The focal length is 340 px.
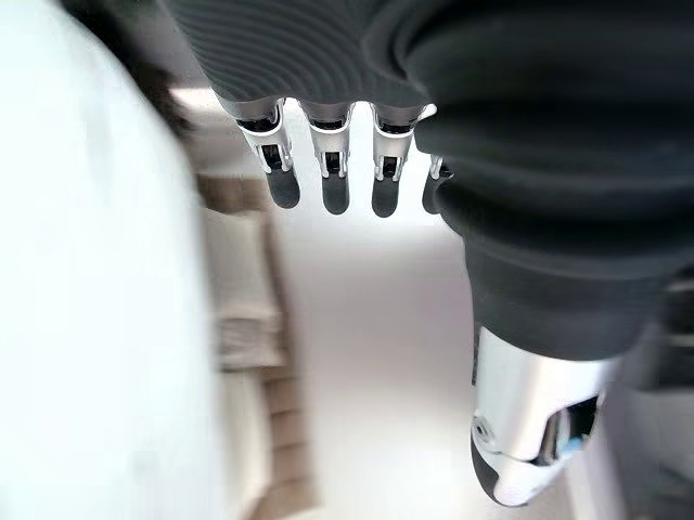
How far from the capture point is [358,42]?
65 mm

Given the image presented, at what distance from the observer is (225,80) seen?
83 millimetres

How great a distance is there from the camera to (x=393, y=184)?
0.195 meters

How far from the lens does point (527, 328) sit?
0.073 m

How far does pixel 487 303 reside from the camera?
0.078m

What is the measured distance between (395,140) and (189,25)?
10.0cm

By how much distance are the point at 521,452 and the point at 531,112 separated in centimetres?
8.5

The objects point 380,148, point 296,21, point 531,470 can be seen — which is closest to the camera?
point 296,21

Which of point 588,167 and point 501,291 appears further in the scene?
point 501,291

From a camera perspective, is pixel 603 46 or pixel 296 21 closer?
pixel 603 46

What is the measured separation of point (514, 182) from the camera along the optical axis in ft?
0.189

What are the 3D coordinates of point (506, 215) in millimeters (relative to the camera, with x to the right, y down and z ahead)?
(28, -12, 63)

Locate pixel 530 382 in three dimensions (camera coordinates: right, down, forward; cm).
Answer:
(4.1, 2.4, 7.9)

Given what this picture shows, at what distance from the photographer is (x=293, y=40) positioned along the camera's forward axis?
2.67 inches

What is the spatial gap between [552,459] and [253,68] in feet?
0.410

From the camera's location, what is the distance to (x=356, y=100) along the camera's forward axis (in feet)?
0.271

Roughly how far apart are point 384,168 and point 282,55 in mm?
108

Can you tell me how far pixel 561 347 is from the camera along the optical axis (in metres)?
0.072

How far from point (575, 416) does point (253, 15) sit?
11.3 cm

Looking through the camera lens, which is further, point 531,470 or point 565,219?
point 531,470

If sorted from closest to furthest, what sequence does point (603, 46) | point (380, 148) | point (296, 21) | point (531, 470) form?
1. point (603, 46)
2. point (296, 21)
3. point (531, 470)
4. point (380, 148)

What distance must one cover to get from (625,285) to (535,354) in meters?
0.023

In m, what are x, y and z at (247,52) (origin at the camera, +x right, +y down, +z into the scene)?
(-0.023, -0.048, 0.072)
